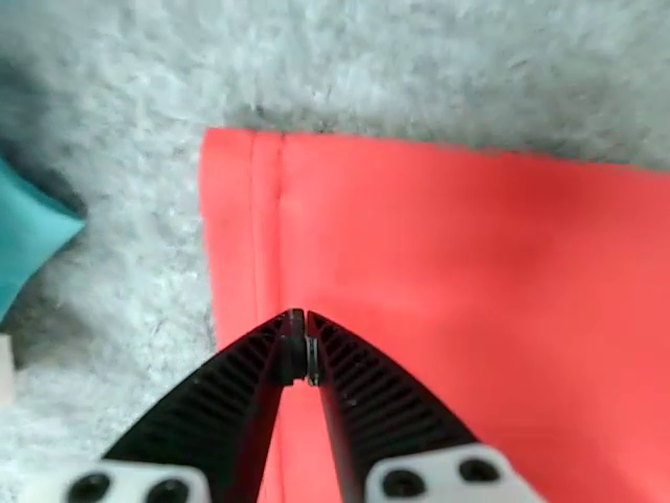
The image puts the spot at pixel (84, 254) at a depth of 13.7 cm.
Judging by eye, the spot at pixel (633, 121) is 11.1 cm from the camera.
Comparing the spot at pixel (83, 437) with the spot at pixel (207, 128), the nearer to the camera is the spot at pixel (207, 128).
